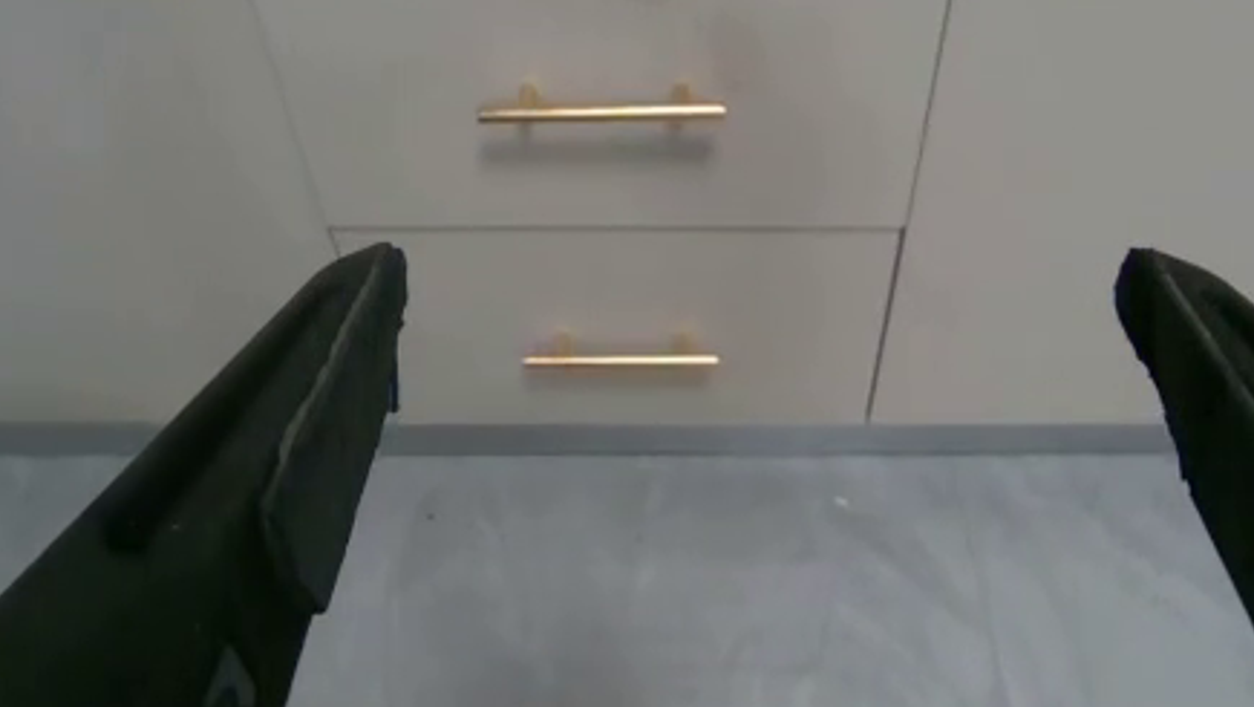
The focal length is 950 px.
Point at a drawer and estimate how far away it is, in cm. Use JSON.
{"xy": [436, 10], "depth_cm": 56.2}
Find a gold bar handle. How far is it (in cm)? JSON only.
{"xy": [526, 111], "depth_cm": 60.3}
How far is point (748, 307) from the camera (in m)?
0.76
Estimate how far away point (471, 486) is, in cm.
82.2
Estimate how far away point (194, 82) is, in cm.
58.3
